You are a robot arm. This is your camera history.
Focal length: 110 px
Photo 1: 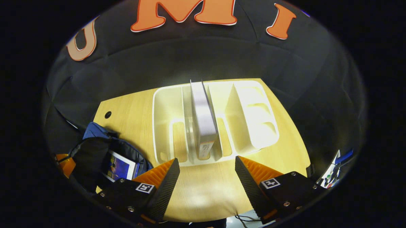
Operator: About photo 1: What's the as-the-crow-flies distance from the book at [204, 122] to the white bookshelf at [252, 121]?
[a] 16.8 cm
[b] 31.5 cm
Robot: [a] 16.8 cm
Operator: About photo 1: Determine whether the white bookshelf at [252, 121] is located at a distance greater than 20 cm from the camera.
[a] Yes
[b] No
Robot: [a] Yes
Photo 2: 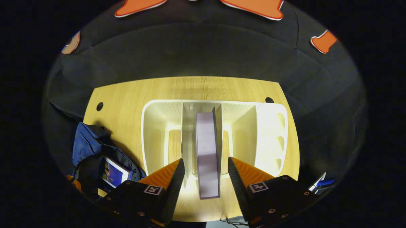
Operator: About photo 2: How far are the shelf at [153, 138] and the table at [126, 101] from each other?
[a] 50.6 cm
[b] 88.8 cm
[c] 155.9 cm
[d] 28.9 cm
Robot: [d] 28.9 cm
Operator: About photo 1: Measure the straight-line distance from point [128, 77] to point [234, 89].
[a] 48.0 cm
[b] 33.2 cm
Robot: [a] 48.0 cm
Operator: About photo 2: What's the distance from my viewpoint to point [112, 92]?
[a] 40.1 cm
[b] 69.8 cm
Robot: [a] 40.1 cm
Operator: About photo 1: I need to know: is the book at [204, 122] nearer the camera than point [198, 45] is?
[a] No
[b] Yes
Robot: [b] Yes
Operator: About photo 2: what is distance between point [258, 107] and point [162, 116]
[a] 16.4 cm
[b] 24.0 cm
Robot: [b] 24.0 cm
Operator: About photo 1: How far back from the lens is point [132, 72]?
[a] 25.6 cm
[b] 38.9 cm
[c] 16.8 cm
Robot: [b] 38.9 cm
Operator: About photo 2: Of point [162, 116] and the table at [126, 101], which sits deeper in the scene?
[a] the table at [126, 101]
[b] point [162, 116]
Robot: [a] the table at [126, 101]
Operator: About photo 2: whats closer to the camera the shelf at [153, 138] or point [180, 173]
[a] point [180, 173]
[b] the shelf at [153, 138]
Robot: [a] point [180, 173]
